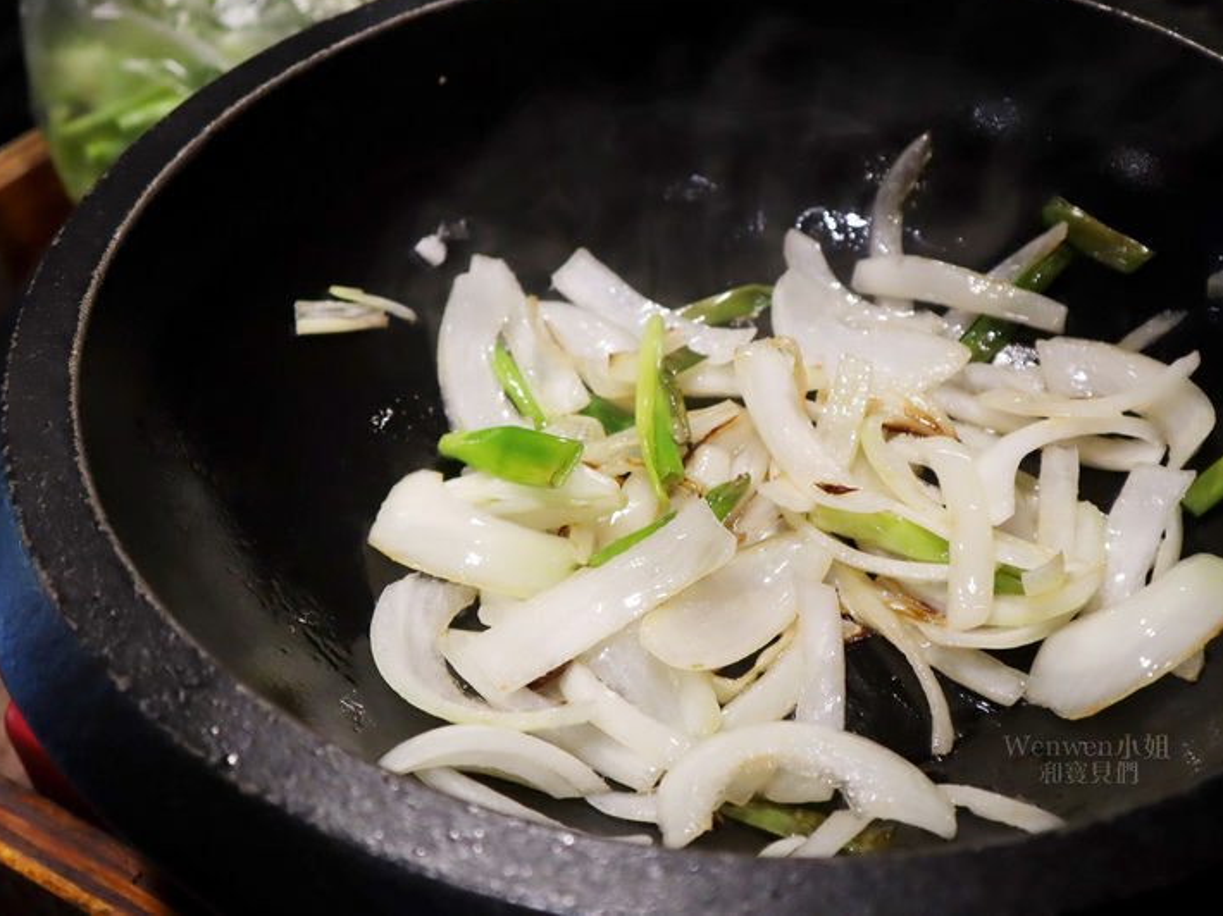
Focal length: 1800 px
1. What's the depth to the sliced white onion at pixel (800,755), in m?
0.365
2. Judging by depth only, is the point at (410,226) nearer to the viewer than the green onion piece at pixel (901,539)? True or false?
false
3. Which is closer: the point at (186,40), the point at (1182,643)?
point at (1182,643)
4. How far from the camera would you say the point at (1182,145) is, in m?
0.453
